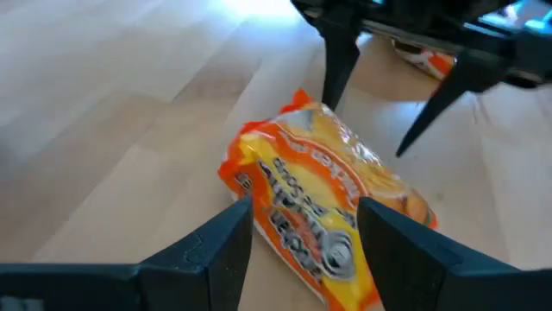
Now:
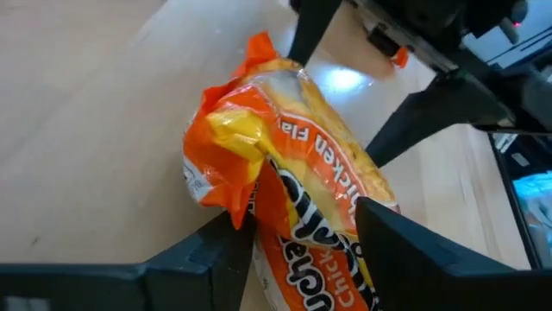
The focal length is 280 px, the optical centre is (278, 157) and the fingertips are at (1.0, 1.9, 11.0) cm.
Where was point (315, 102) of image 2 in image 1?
[322, 128]
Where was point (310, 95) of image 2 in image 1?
[319, 124]
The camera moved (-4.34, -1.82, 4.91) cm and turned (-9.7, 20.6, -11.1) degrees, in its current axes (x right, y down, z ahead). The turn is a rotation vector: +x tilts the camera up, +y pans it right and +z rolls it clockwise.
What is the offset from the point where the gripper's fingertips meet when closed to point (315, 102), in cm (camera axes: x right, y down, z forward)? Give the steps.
In image 1: (322, 128)
Lens distortion: small
With the camera's turn undone = (322, 128) rotated by (9.7, -20.6, 11.1) degrees = (230, 78)
Parallax in x = 230 − 315 = -85 px
Pixels from centre = 230 − 278 = -48 px
Depth = (focal length × move right − pixels from centre × move ahead) / parallax = (280 × (-4.34) − (-48) × 4.91) / (-85) = (-1215.2 − (-235.68)) / (-85) = -979.52 / (-85) = 11.5 cm
Right of the camera = (x − centre x) × depth / focal length = (315 − 278) × 11.5 / 280 = 1.5 cm
Down from the camera = (y − centre y) × depth / focal length = (102 − 157) × 11.5 / 280 = -2.3 cm
From the fingertips = (right, down, depth) − fingertips = (1.5, -2.3, 11.5) − (1.0, 1.9, 11.0) = (0.5, -4.2, 0.5) cm
Between the fingers? no
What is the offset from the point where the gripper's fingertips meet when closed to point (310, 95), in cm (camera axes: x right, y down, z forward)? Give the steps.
In image 1: (319, 124)
Lens distortion: small
With the camera's turn undone = (319, 124) rotated by (9.7, -20.6, 11.1) degrees = (228, 73)
Parallax in x = 228 − 310 = -82 px
Pixels from centre = 228 − 278 = -50 px
Depth = (focal length × move right − pixels from centre × move ahead) / parallax = (280 × (-4.34) − (-50) × 4.91) / (-82) = (-1215.2 − (-245.5)) / (-82) = -969.7 / (-82) = 11.8 cm
Right of the camera = (x − centre x) × depth / focal length = (310 − 278) × 11.8 / 280 = 1.3 cm
Down from the camera = (y − centre y) × depth / focal length = (95 − 157) × 11.8 / 280 = -2.6 cm
From the fingertips = (right, down, depth) − fingertips = (1.3, -2.6, 11.8) − (1.0, 1.9, 11.0) = (0.3, -4.5, 0.8) cm
Between the fingers? no
